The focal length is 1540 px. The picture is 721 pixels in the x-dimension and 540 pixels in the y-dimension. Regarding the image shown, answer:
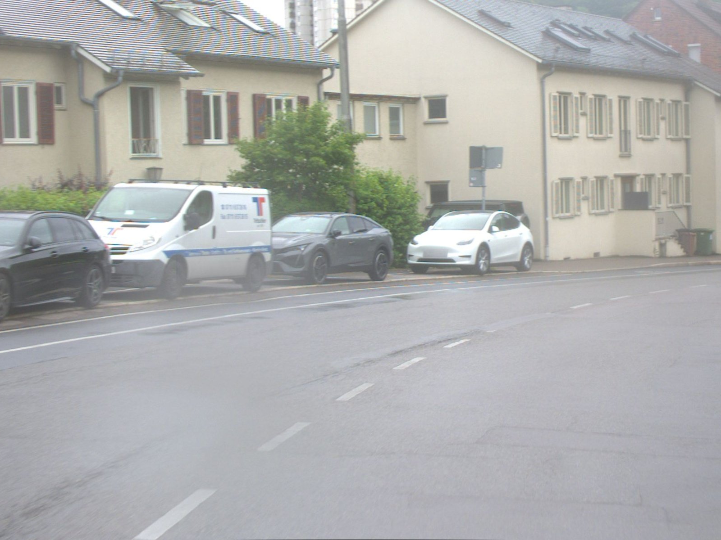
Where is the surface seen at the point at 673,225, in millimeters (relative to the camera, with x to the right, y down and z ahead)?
(11969, -1711, 59066)

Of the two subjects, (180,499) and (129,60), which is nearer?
(180,499)

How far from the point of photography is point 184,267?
84.1 feet

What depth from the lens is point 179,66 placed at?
3861cm

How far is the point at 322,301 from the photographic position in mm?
27345

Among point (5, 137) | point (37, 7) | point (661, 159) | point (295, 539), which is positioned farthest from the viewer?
point (661, 159)

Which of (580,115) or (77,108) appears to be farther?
(580,115)

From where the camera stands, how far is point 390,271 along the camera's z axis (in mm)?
33892

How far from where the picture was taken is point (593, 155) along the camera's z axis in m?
52.6

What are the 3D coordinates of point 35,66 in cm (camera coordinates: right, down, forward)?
(-765, -477, 3638)

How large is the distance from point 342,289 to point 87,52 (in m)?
10.3

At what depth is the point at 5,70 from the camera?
117 feet

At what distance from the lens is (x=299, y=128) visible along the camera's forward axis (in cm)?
3681

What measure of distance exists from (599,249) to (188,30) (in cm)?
1795

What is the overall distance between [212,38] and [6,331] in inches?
933

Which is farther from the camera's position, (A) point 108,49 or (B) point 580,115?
(B) point 580,115

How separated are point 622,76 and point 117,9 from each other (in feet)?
68.2

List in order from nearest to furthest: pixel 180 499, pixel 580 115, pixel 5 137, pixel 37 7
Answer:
pixel 180 499 → pixel 5 137 → pixel 37 7 → pixel 580 115

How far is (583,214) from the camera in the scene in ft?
170

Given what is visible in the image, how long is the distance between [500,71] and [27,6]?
720 inches

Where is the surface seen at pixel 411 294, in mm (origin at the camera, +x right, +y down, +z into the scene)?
(995, 474, 29966)

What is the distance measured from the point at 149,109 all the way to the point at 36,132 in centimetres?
397

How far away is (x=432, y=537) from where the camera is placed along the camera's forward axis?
25.1 feet
